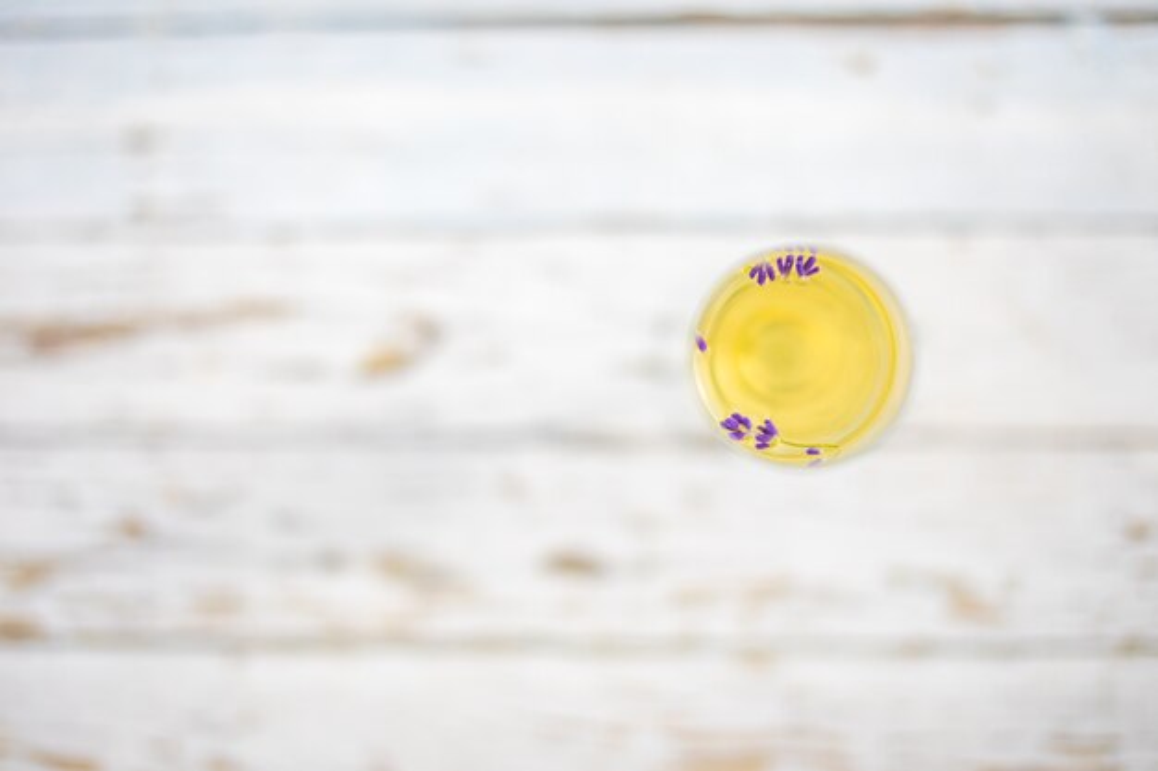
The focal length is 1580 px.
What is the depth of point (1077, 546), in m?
0.520
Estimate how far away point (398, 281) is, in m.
0.530
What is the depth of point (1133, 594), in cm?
52.0
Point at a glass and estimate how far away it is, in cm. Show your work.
Position in the image: (801, 355)
Edges: (735, 267), (868, 444)
Size in the image = sqrt((868 - 735)^2 + (444 - 267)^2) = 221 px
Real size: about 7.0 cm
Distance from the camera = focal length * real size / size in the image = 1580 * 7.0 / 221 = 50.0 cm
